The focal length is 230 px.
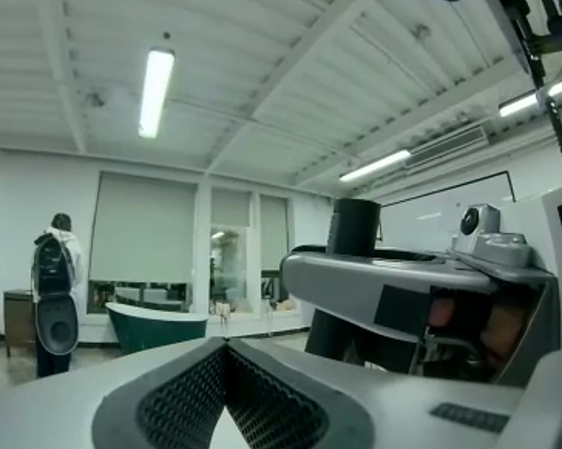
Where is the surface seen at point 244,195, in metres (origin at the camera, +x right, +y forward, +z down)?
(-0.651, 4.222, -0.541)

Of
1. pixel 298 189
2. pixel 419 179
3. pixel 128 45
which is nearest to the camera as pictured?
pixel 128 45

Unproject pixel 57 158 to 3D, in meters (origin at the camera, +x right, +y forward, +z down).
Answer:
(-3.185, 2.350, -1.013)

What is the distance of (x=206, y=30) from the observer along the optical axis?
144.6 centimetres

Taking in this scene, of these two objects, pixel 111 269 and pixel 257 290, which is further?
pixel 257 290

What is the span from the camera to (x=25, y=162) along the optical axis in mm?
2022

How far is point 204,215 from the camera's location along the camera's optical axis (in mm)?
3613

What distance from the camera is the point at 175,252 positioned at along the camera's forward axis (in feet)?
10.930

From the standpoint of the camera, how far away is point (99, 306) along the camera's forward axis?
2524 millimetres

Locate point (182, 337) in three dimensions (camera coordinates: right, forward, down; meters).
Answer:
(-1.118, 2.452, 1.371)

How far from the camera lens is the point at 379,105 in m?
2.619

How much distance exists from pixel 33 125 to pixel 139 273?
262.8 centimetres

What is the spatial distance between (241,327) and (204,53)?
3.727 metres

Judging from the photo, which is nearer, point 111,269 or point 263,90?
point 263,90

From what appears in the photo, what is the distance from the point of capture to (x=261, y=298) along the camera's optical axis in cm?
397.5

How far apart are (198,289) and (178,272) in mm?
415

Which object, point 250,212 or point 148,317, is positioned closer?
point 148,317

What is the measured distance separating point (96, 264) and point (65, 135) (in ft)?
6.342

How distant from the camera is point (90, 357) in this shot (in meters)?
1.905

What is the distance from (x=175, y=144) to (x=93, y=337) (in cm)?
296.8

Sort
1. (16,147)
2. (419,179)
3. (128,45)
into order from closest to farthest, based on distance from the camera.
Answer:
(128,45), (16,147), (419,179)

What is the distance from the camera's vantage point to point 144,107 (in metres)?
1.725

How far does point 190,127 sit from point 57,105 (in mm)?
1668
